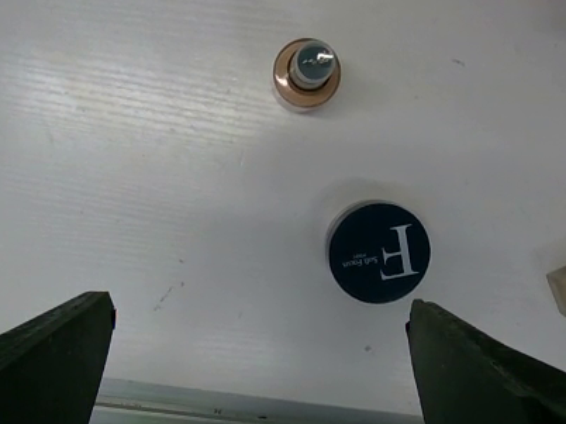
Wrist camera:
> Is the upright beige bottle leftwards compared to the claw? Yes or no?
No.
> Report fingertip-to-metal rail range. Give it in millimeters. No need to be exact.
263
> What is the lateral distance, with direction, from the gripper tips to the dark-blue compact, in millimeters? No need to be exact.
right by 66
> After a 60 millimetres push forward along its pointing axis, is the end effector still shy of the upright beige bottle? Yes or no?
Yes.
